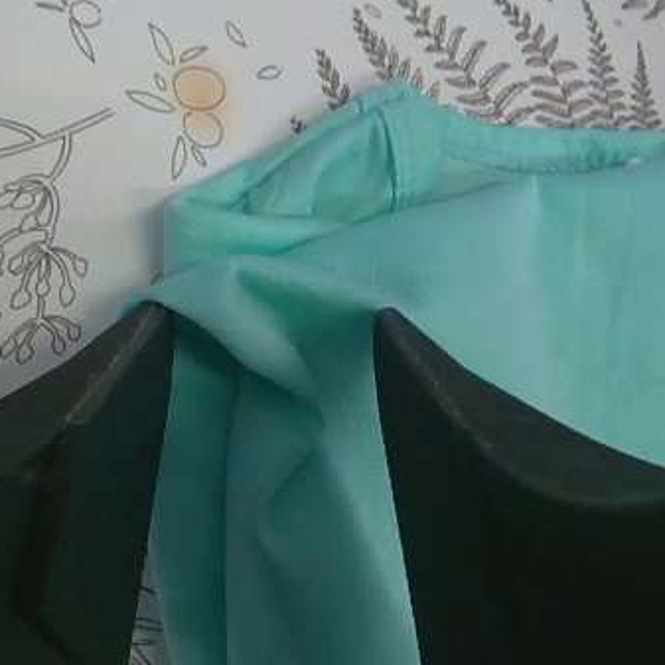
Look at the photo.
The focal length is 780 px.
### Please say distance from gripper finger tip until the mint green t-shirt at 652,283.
Estimated at 4.7 inches.

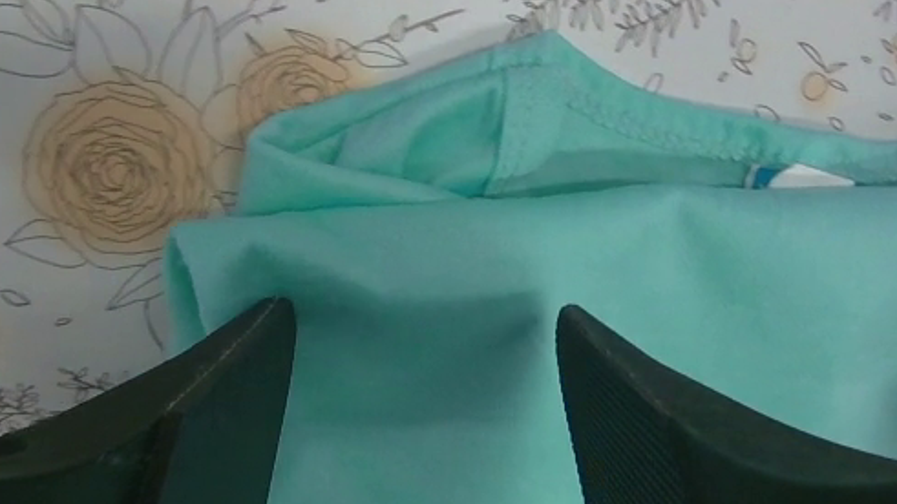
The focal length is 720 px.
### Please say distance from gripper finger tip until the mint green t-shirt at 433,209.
Estimated at 1.0 inches.

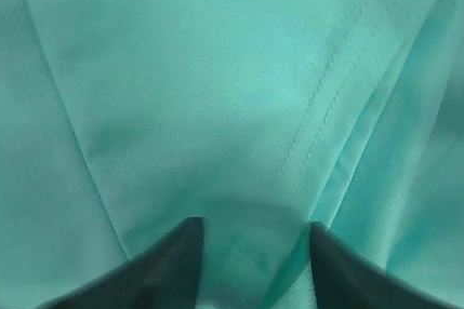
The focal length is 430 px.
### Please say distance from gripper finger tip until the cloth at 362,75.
Estimated at 2.6 inches.

